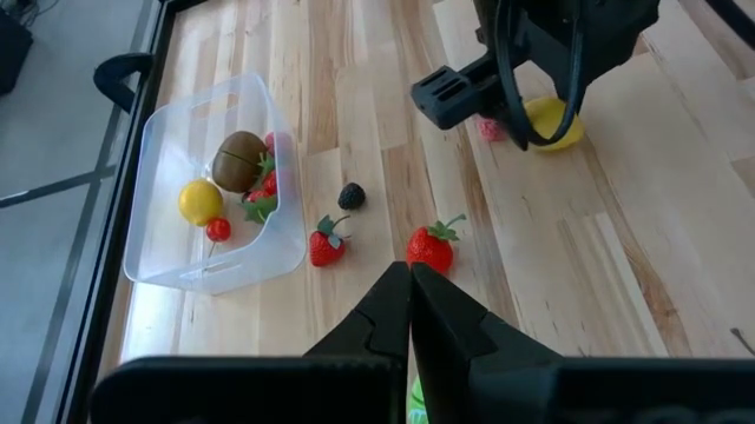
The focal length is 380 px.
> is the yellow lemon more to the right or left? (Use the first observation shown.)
right
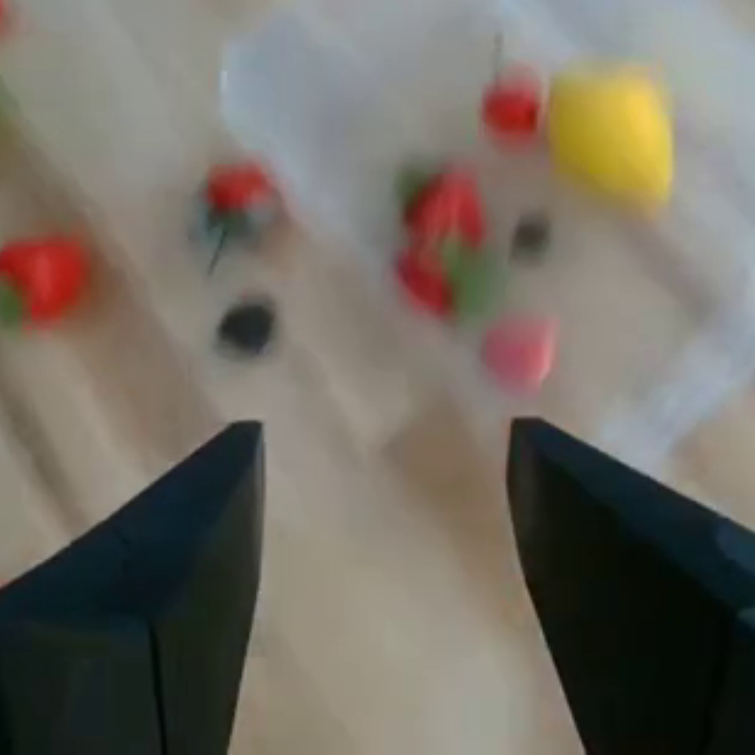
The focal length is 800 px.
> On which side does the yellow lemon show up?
right
